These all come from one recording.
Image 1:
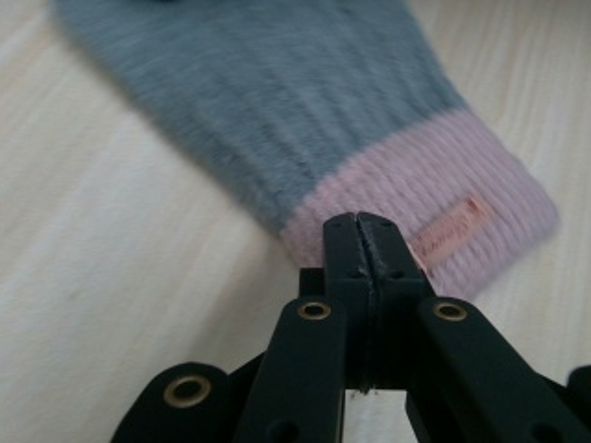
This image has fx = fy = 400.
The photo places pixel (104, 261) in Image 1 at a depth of 11.2 centimeters.
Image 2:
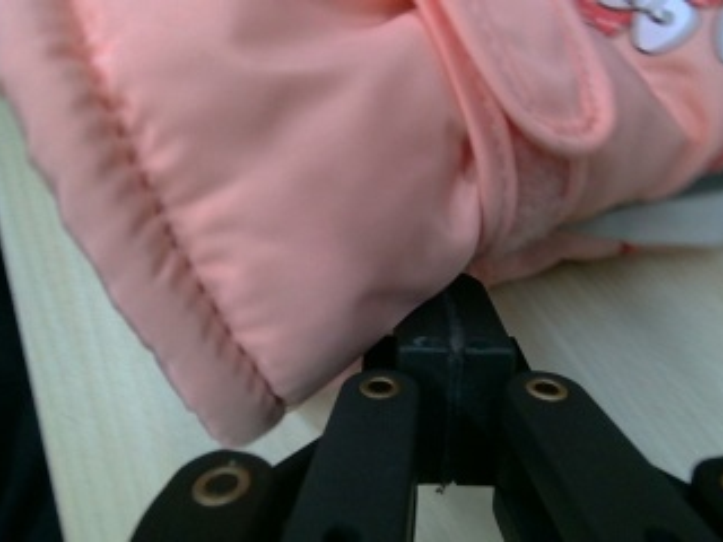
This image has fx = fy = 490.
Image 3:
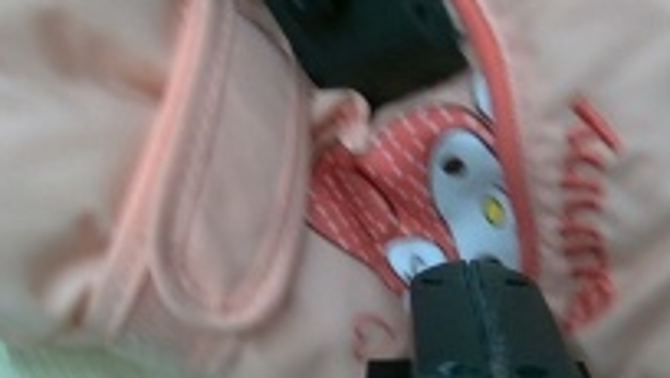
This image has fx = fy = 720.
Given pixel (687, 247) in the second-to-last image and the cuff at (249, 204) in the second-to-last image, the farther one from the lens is pixel (687, 247) in the second-to-last image.
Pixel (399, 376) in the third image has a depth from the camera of 8.6 centimeters.
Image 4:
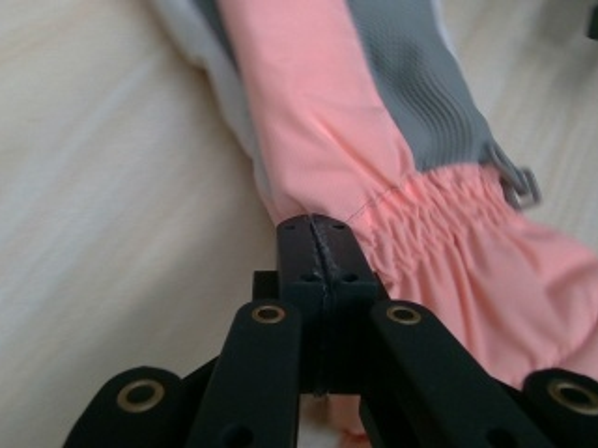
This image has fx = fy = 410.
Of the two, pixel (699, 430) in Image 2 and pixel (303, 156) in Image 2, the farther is pixel (699, 430) in Image 2.
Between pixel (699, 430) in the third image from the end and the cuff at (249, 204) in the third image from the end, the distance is 11.7 centimeters.
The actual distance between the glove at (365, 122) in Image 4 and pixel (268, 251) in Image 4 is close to 5.4 centimeters.
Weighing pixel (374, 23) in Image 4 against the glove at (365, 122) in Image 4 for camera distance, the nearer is the glove at (365, 122) in Image 4.
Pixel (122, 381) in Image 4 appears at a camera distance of 5.7 centimeters.
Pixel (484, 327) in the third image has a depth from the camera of 8.2 centimeters.
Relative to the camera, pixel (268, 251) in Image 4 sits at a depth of 13.5 centimeters.
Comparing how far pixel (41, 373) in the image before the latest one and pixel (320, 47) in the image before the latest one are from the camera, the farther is pixel (41, 373) in the image before the latest one.
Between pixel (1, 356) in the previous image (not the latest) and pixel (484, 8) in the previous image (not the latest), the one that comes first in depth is pixel (484, 8) in the previous image (not the latest).
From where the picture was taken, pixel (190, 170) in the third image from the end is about 7.8 centimeters away.
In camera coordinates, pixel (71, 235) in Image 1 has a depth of 11.3 centimeters.
